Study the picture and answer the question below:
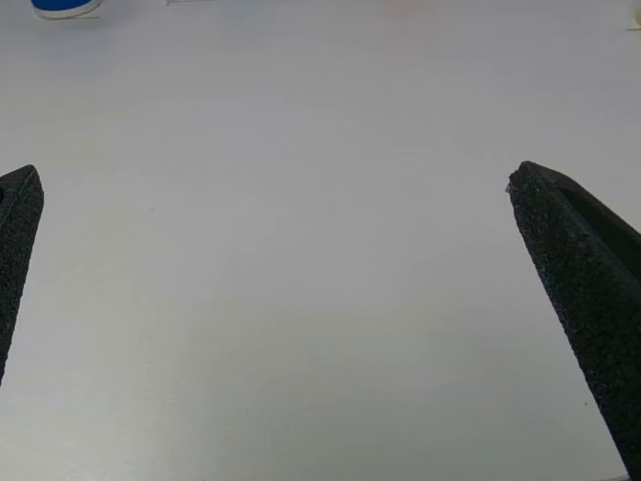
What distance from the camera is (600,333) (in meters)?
0.100

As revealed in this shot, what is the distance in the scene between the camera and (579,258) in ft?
0.344

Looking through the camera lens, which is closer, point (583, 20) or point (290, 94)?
point (290, 94)

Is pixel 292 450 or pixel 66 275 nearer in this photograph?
pixel 292 450

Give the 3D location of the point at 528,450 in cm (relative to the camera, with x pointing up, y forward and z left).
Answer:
(-7.5, 23.0, -7.3)

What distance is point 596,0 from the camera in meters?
0.497

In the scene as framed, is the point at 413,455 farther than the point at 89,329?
No

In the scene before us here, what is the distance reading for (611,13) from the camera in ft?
1.575

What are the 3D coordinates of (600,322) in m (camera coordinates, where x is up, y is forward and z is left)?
(-0.012, 0.099, -0.043)

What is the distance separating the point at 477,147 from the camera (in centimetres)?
35.6

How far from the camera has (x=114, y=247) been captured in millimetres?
293

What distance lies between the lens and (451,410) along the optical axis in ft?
0.788

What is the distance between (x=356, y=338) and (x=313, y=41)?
26.9 cm

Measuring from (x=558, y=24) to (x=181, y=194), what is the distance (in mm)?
325

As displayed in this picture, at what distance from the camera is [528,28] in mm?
463

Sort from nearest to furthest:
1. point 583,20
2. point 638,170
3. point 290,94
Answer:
point 638,170 < point 290,94 < point 583,20

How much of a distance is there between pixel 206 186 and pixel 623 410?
0.263 metres

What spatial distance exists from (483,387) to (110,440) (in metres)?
0.146

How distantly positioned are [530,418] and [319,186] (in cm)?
15.2

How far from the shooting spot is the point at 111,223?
30.4 centimetres

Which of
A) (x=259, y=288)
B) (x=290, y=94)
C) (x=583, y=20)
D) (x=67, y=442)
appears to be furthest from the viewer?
(x=583, y=20)

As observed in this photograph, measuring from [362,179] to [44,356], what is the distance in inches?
7.35

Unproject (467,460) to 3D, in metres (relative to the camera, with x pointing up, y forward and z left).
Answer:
(-0.078, 0.227, -0.051)
